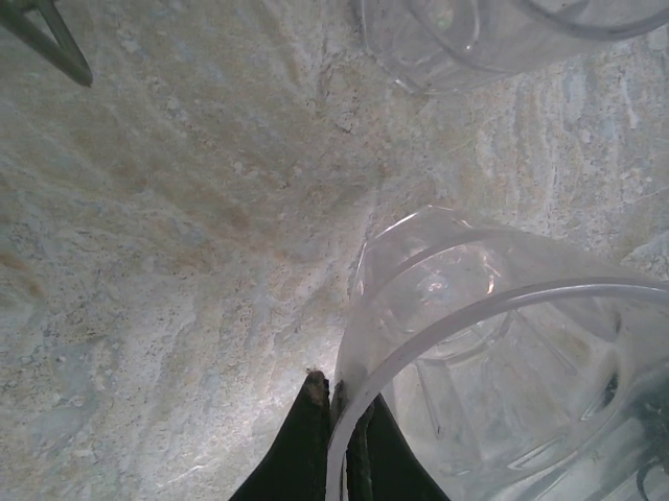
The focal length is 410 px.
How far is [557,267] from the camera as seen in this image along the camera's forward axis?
0.605 feet

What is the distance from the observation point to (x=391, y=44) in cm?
17.3

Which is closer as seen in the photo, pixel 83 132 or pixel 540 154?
pixel 83 132

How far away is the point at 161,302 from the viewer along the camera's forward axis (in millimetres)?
164

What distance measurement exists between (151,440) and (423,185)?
0.160m

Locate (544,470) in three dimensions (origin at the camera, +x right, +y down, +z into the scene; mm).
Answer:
(101, 104, 194)

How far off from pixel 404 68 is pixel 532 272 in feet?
0.341

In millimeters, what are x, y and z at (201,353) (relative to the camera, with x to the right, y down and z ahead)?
(-55, 42, 170)

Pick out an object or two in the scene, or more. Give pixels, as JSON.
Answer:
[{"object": "clear glass", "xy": [491, 355]}]

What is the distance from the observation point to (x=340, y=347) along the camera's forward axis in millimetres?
182

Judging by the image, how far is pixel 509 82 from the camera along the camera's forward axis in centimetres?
18.7

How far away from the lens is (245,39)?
0.529 feet

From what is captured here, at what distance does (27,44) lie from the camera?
5.74 inches

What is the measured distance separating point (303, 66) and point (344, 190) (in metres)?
0.053

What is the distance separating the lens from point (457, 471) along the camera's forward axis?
0.623 feet

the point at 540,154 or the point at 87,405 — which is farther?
the point at 540,154
